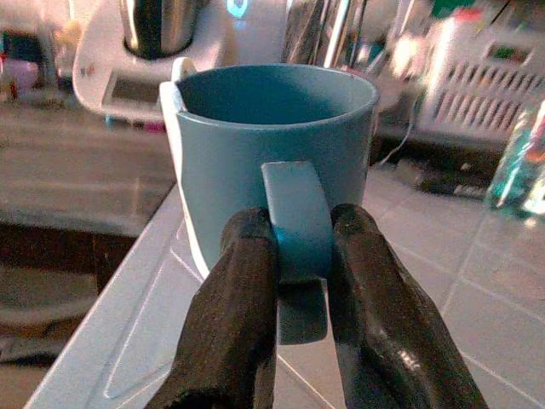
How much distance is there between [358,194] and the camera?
0.427 feet

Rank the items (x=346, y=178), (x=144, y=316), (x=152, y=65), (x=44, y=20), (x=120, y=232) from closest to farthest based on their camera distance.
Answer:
(x=346, y=178)
(x=144, y=316)
(x=120, y=232)
(x=152, y=65)
(x=44, y=20)

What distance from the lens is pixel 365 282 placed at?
6.5 cm

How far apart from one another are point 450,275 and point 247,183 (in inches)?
11.47

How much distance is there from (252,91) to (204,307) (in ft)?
0.42

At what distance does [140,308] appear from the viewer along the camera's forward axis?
9.14 inches

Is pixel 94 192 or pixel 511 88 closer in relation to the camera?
pixel 94 192

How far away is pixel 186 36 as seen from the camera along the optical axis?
0.64 metres

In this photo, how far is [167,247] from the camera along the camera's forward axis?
1.053 ft

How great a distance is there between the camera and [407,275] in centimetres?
6.7

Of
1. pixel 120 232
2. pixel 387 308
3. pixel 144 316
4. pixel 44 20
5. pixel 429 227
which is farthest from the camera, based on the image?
pixel 44 20

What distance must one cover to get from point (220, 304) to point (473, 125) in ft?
2.53

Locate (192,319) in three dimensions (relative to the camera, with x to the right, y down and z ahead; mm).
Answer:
(-14, 21, 61)

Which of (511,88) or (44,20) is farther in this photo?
(44,20)

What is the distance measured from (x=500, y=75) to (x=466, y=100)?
6.8cm

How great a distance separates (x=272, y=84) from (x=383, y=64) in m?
0.65

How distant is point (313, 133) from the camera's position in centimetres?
9.7

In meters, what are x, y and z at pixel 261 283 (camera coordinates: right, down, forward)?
(-0.002, 0.016, 0.065)

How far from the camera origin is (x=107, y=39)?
61.2cm

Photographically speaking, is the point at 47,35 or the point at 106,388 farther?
the point at 47,35

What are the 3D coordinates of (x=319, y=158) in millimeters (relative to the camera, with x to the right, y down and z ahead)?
(14, -12, 101)

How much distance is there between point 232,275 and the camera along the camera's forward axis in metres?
0.07

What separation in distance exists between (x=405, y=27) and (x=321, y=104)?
72.9 centimetres
